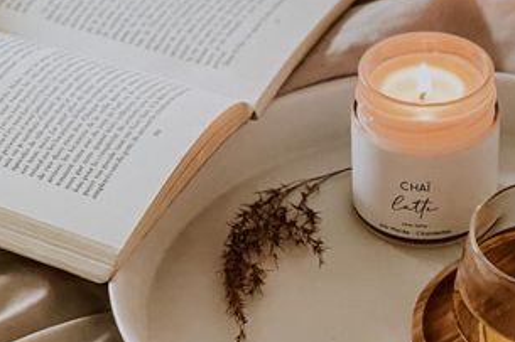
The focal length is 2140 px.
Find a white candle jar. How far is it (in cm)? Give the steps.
Pixel: (424, 135)
Edges: (416, 241), (431, 32)
Size in pixels = √((431 - 416)² + (241 - 32)²) = 210 px
True size ≈ 10.1 cm
Distance = focal length · true size / size in pixels = 2140 · 10.1 / 210 = 102.9 cm
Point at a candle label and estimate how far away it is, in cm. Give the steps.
Pixel: (421, 186)
Edges: (353, 186), (497, 184)
Size in pixels = √((497 - 353)² + (186 - 184)²) = 144 px
True size ≈ 6.9 cm
Distance = focal length · true size / size in pixels = 2140 · 6.9 / 144 = 102.5 cm
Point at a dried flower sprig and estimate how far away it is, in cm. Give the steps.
Pixel: (267, 240)
Edges: (227, 305), (338, 169)
Size in pixels = √((338 - 227)² + (305 - 169)²) = 176 px
True size ≈ 8.7 cm
Distance = focal length · true size / size in pixels = 2140 · 8.7 / 176 = 105.8 cm
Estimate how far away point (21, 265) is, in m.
1.046
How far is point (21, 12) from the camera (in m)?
1.164
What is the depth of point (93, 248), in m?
1.015
